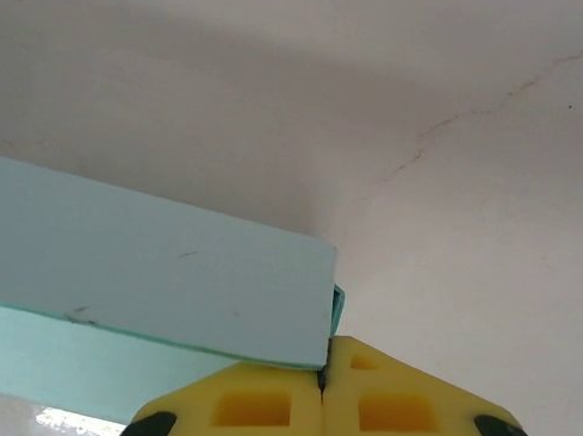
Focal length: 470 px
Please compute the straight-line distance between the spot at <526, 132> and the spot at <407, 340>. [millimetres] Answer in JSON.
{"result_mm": 110}
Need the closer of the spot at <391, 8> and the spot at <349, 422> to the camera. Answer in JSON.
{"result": "spot at <349, 422>"}
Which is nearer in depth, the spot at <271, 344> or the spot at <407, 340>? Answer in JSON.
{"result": "spot at <271, 344>"}
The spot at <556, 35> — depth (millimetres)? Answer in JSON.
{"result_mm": 208}
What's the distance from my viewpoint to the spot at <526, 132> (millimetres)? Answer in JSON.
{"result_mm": 208}
